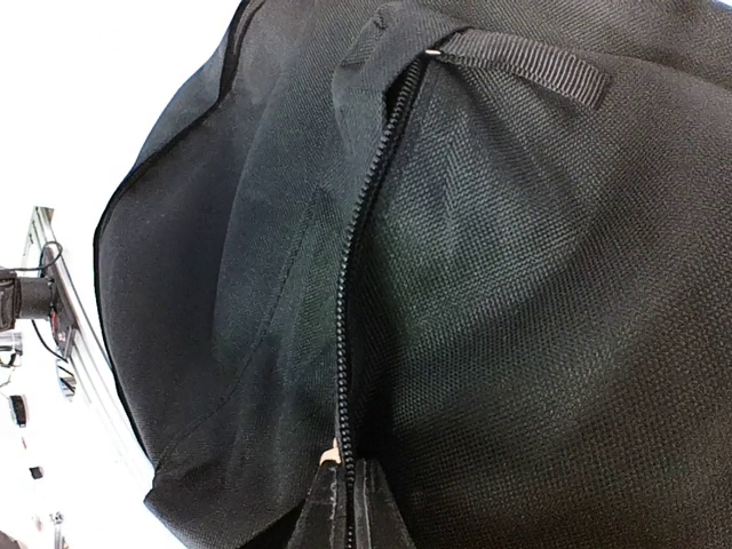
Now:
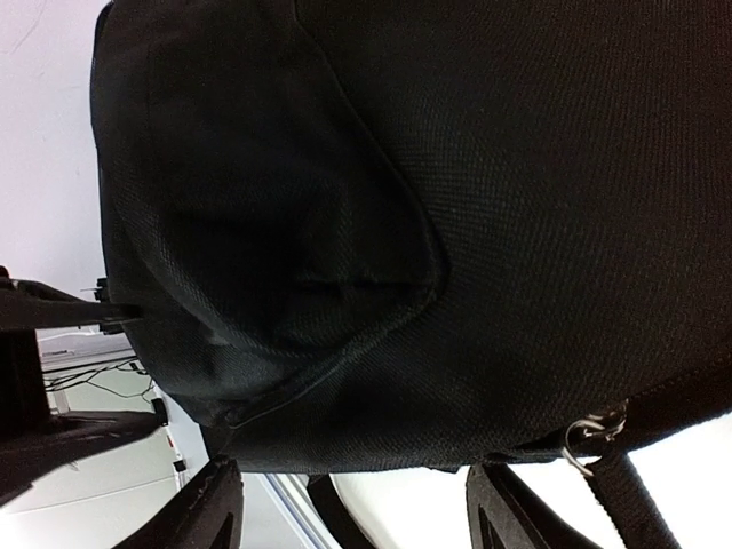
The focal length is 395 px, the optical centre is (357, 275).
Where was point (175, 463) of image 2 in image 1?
[31, 469]
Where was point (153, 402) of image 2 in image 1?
[13, 398]
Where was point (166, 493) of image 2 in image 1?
[6, 490]
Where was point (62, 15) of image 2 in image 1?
out of view
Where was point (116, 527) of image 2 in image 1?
out of view
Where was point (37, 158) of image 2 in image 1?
out of view
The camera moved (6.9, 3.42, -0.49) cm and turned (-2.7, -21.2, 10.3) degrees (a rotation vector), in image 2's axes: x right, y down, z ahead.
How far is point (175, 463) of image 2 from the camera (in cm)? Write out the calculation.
Same point in image 1: (31, 469)
Lens distortion: too large to triangulate
Estimated depth: about 79.4 cm
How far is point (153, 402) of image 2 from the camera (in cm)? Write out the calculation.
Same point in image 1: (13, 398)
Lens distortion: too large to triangulate
Estimated depth: about 83.4 cm
